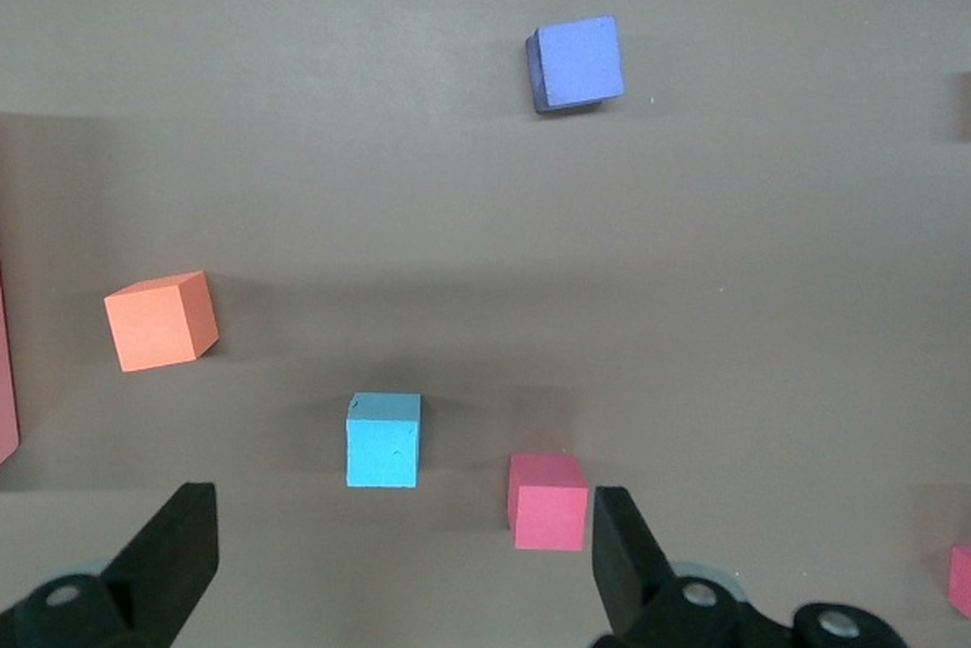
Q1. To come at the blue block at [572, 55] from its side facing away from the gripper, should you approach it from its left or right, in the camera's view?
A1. right

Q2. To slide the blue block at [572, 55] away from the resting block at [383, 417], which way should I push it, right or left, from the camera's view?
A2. right

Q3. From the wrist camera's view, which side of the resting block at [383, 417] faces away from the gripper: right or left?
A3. left

